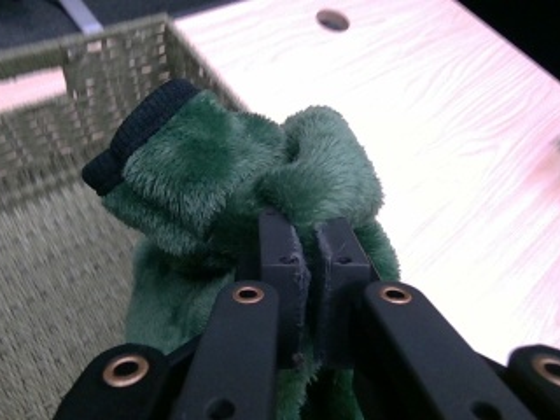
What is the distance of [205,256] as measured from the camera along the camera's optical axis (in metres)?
0.127

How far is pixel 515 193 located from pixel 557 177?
0.080 meters

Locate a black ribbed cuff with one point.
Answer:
(137, 132)

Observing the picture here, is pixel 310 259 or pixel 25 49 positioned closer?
pixel 310 259

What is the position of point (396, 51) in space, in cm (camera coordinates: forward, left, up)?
(54.0, -16.3, 22.3)

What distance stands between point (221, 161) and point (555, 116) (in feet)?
1.973

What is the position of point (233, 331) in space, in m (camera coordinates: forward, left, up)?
(0.061, 0.008, -0.020)

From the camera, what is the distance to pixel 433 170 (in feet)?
1.454

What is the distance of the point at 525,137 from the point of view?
1.682 ft

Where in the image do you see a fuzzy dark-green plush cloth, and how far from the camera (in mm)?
(244, 175), 121 mm

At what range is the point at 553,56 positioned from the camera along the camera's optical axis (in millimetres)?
1243

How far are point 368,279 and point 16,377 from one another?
0.942 ft

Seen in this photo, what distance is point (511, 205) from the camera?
44.5 centimetres

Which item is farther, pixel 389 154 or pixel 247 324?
pixel 389 154

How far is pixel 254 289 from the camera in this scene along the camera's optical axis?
0.072 meters

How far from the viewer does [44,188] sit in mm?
325

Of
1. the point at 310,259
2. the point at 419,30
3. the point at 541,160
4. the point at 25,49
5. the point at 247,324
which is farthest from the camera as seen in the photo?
the point at 419,30

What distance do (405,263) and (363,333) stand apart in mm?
320

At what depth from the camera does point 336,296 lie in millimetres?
80
